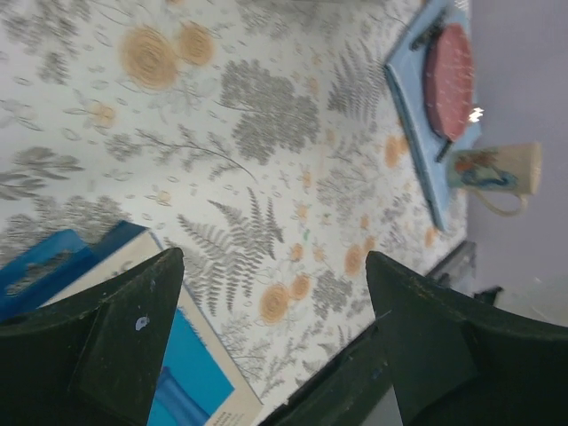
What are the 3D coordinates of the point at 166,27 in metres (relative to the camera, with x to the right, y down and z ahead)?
(-0.077, -0.132, 0.240)

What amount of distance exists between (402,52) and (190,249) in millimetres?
416

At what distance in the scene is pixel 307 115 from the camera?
35.8cm

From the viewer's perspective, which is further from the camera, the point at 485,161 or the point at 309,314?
the point at 485,161

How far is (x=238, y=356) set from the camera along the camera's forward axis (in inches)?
12.46

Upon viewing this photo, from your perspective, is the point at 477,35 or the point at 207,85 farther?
the point at 477,35

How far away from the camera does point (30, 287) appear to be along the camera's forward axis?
175 millimetres

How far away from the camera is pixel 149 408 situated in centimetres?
11.4

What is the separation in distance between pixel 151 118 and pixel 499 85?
0.781 metres

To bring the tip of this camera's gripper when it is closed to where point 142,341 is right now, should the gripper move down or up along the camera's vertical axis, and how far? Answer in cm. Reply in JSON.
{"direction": "down", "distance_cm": 2.1}

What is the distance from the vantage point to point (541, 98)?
69.2cm

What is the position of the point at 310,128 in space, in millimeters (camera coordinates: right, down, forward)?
(35, -92, 362)

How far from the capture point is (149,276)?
113mm

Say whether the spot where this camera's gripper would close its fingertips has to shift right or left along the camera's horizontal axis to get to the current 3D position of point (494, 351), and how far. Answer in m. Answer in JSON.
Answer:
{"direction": "right", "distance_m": 0.041}

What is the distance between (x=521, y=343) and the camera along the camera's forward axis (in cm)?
5.7

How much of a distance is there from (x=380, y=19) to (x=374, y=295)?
1.412 feet

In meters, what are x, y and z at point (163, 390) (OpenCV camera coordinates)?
(-0.073, 0.113, 0.224)

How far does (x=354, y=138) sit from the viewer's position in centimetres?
42.5

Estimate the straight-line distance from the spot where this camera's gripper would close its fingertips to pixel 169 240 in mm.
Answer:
132

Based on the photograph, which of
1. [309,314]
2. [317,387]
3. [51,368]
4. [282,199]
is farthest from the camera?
[317,387]

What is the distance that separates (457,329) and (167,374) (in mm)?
201

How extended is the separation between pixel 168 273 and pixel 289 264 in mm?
235

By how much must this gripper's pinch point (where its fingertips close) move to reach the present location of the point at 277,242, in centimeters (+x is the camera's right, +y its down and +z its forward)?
(0.2, 0.8, 19.2)

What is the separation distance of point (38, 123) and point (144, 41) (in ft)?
0.288

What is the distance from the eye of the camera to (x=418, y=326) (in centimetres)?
9.7

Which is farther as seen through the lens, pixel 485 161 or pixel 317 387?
pixel 485 161

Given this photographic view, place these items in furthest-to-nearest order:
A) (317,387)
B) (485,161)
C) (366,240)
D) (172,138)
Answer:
(485,161) → (366,240) → (317,387) → (172,138)
